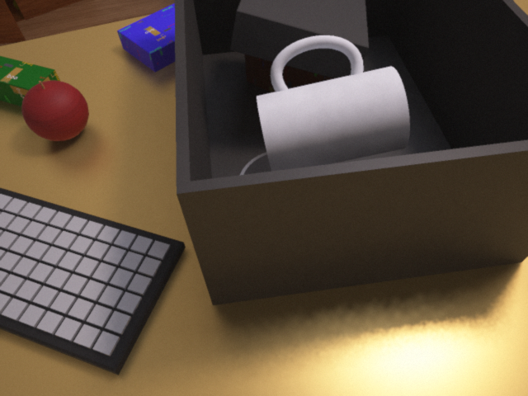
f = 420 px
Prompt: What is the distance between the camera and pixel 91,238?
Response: around 16.5 in

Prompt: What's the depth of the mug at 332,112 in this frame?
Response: around 12.6 in

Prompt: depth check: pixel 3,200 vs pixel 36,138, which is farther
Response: pixel 36,138

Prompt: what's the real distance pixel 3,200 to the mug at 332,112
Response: around 14.3 in

